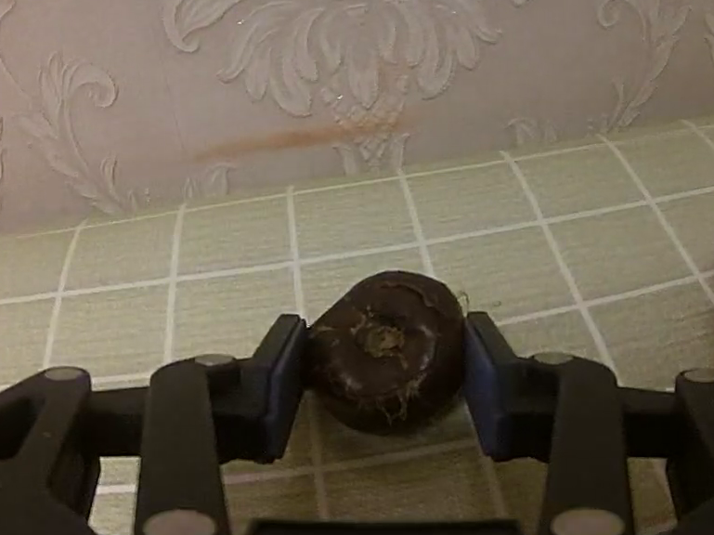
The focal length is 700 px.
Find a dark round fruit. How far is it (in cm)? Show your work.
Pixel: (387, 352)
Opposite edges: (382, 435), (388, 272)
Size in the image = √((388 − 382)² + (435 − 272)²) = 163 px
Physical size ≈ 3.5 cm
Distance from the camera = focal length × physical size / size in the image = 700 × 3.5 / 163 = 15.0 cm
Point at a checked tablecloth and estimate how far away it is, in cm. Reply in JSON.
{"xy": [589, 206], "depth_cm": 21.5}
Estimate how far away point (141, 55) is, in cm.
22.5
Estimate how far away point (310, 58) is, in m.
0.235
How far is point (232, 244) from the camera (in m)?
0.213
